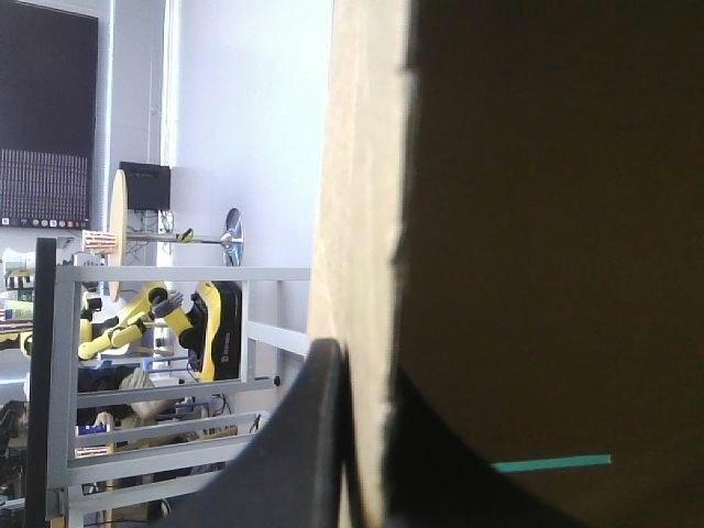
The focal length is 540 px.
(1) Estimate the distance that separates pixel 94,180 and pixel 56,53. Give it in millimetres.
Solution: The distance is about 958 mm.
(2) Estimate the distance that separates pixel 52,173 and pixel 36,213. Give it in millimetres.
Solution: The distance is about 318 mm.
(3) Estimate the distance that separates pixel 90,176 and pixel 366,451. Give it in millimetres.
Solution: The distance is about 4562 mm.
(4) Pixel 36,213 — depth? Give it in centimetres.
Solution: 400.1 cm, roughly.
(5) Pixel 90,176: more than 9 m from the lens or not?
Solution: No.
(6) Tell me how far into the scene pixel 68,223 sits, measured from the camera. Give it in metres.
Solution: Around 4.103 m.
